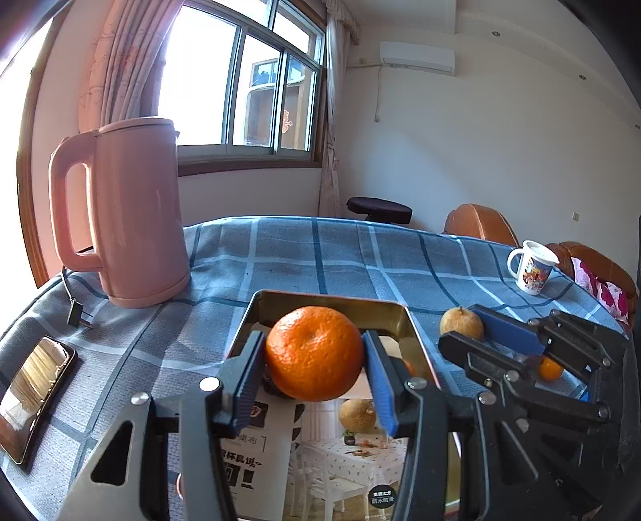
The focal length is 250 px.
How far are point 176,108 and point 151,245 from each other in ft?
3.62

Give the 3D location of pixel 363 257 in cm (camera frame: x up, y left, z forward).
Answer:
(2.9, -8.4, 40.1)

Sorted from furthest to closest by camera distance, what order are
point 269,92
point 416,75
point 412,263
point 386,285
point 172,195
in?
point 416,75, point 269,92, point 412,263, point 386,285, point 172,195

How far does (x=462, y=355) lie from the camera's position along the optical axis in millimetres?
105

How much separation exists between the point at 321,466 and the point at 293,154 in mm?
2128

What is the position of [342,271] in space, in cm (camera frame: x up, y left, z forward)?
(0.4, -4.3, 36.5)

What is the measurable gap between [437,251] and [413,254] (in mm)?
64

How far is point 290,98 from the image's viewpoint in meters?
1.69

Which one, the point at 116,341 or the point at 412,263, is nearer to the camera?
the point at 116,341

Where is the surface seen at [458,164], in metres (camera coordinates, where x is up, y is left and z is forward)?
(1.091, -1.453, 1.953)

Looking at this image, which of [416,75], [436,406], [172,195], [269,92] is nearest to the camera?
[436,406]

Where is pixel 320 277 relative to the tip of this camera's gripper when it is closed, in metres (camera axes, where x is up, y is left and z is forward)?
(0.030, -0.011, 0.223)

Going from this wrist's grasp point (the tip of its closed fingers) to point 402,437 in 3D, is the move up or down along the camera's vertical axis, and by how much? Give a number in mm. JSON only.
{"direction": "down", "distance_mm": 17}

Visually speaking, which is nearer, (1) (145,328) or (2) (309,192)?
(1) (145,328)

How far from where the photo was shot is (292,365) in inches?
3.80

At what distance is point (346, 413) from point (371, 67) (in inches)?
115.70

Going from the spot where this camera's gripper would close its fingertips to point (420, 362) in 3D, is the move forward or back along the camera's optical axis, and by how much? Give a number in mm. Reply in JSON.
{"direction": "forward", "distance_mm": 41}

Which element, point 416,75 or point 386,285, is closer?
point 386,285

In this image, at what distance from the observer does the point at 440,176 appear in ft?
6.84

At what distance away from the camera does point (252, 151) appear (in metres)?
1.46

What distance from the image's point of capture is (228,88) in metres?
1.07

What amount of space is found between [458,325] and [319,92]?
8.173ft

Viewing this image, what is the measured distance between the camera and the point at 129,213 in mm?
218

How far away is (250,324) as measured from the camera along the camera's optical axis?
215 millimetres

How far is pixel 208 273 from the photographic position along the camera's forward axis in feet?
1.12

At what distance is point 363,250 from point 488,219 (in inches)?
50.18

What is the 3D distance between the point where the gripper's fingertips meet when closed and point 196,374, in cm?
12.5
